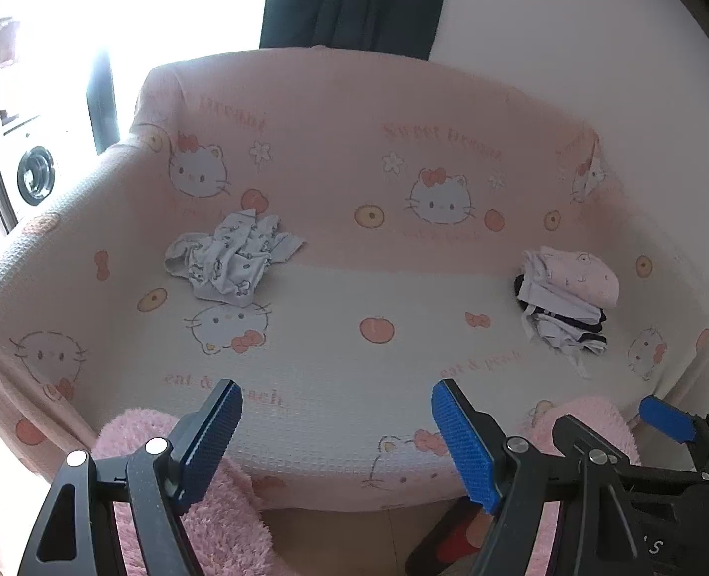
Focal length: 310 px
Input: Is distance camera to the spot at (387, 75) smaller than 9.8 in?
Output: no
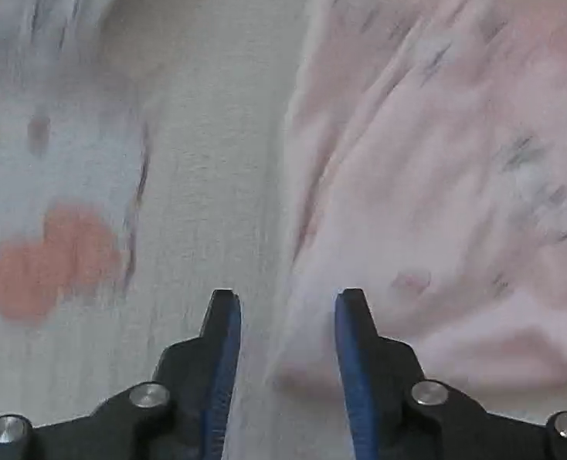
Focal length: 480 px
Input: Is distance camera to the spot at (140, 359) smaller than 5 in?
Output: no
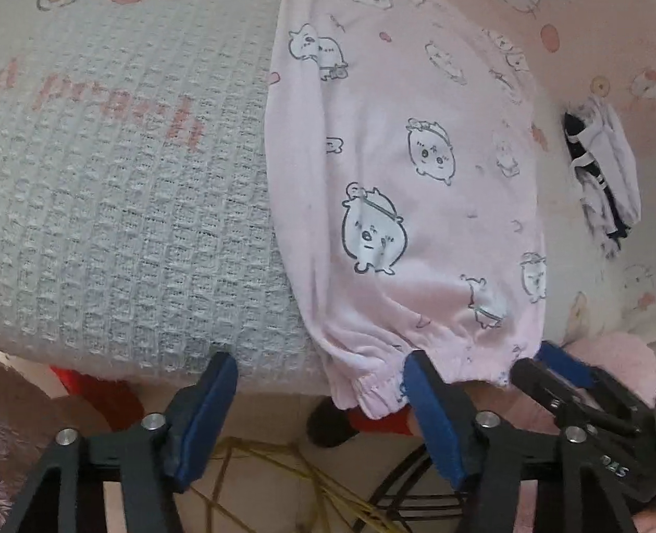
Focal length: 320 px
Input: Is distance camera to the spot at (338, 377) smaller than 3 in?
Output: no
